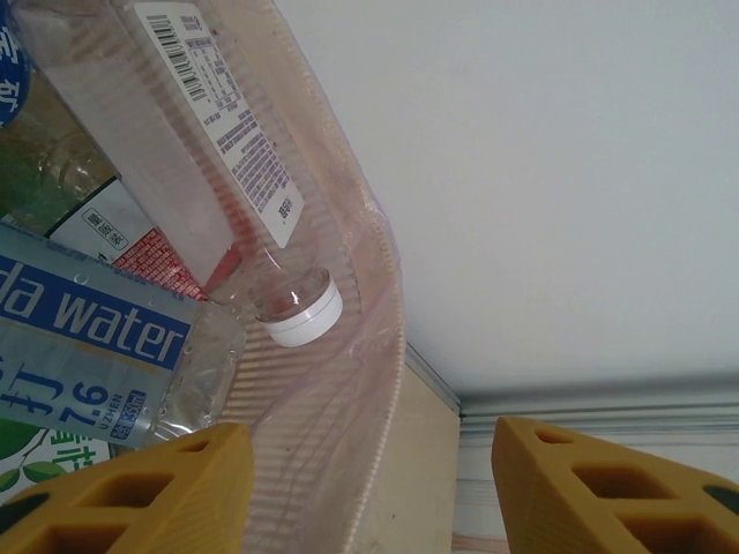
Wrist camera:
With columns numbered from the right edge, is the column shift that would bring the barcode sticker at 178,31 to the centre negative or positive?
negative

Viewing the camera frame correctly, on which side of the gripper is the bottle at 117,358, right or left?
left

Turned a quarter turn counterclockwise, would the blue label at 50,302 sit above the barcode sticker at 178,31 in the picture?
no

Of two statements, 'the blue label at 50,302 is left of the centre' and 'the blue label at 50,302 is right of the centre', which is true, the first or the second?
the first

